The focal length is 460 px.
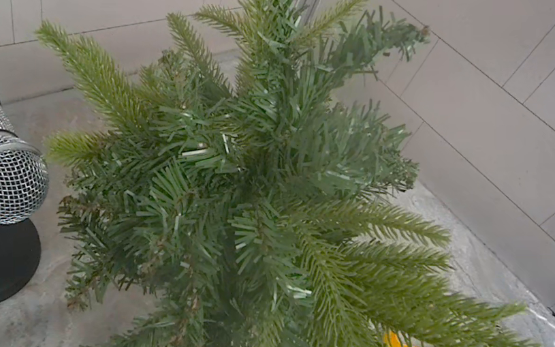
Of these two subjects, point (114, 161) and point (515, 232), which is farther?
point (515, 232)

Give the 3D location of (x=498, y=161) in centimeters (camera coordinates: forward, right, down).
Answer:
(76.7, 34.8, -1.9)

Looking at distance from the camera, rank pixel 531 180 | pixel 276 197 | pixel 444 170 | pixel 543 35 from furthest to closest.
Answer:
pixel 444 170
pixel 531 180
pixel 543 35
pixel 276 197

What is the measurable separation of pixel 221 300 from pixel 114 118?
0.403ft

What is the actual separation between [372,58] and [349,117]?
0.107 feet

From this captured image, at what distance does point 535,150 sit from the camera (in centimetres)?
72.4

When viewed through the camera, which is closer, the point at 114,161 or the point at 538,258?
the point at 114,161

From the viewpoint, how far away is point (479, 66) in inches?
29.13

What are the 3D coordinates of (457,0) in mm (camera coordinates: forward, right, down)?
(730, 275, -251)

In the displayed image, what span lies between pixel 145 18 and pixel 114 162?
48.0cm

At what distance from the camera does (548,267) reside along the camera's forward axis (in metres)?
0.766

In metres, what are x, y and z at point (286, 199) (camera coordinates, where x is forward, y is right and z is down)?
(0.256, 0.003, 0.014)

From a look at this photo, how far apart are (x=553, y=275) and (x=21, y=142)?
78.8 centimetres

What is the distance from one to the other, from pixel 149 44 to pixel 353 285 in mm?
590

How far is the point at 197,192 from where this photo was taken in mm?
251

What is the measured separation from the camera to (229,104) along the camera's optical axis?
26.4cm

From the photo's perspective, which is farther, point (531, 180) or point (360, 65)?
point (531, 180)

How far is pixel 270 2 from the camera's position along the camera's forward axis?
233 mm

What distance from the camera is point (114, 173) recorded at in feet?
0.865

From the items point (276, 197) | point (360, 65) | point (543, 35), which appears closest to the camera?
point (360, 65)

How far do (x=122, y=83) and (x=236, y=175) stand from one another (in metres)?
0.100

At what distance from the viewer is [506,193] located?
775mm

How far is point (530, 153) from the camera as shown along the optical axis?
73.1 cm
